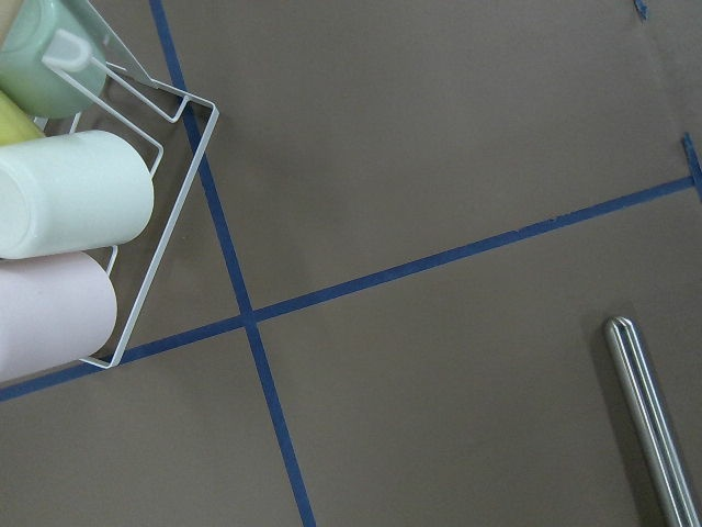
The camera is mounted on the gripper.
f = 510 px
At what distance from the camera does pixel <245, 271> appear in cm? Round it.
roughly 42 centimeters
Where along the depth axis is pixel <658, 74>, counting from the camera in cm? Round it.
roughly 44 centimeters
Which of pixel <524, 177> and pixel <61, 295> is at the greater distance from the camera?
pixel <524, 177>
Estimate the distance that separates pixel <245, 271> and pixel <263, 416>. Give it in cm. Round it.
roughly 12 centimeters
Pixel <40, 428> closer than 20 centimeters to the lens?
no
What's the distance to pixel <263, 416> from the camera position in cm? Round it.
roughly 41 centimeters
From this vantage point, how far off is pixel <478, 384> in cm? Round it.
roughly 42 centimeters
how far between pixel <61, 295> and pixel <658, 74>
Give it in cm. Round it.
roughly 49 centimeters
